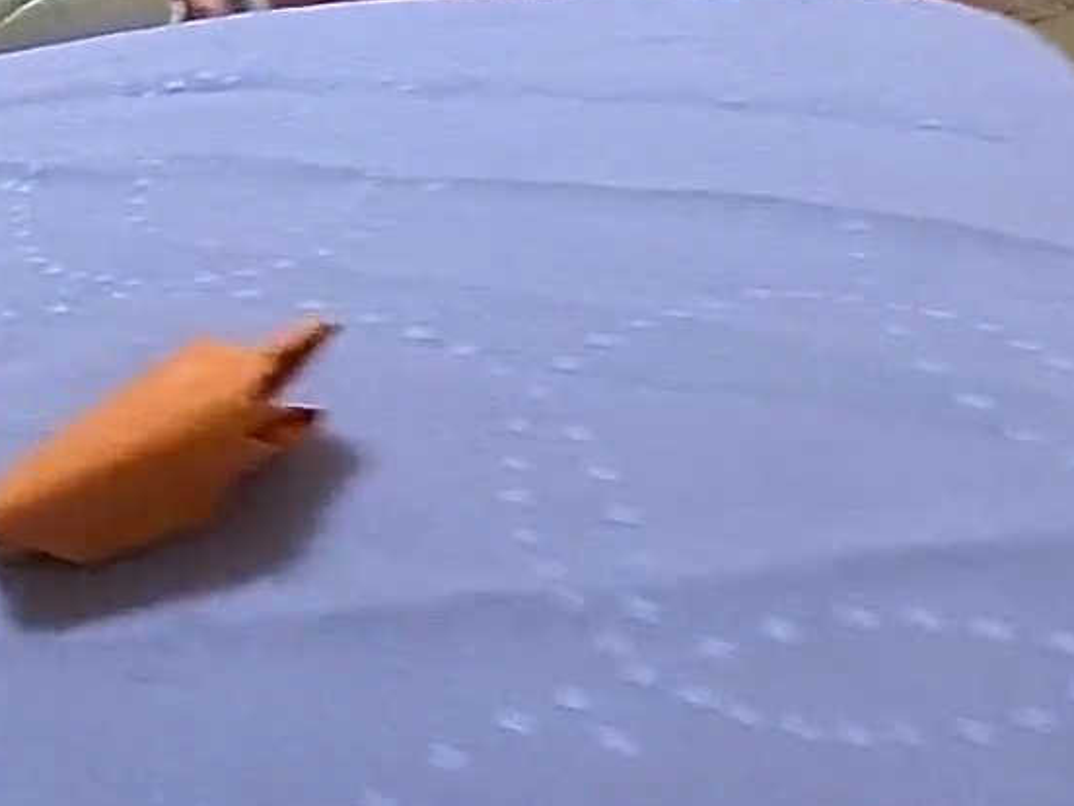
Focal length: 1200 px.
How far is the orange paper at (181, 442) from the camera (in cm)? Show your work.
Real span ≈ 5.1 cm
Endpoints: (12, 552), (305, 363)
Span in pixels = sqrt((305 - 12)^2 + (552 - 363)^2) = 349 px
Depth = focal length * real span / span in pixels = 1200 * 5.1 / 349 = 17.5 cm
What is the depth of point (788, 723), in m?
0.141
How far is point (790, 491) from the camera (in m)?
0.165
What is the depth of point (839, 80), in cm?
24.3
